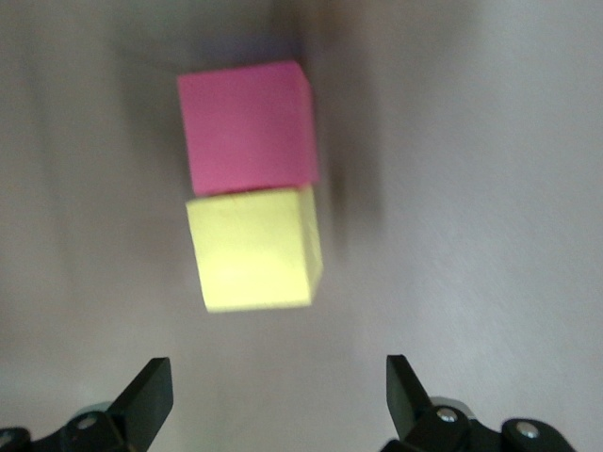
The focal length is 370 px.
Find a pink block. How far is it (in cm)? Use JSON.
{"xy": [248, 117], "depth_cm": 17.5}
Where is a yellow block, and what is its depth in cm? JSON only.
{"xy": [256, 242], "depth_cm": 18.2}
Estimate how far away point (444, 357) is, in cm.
24.6
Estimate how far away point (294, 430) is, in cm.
28.0
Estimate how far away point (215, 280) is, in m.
0.189
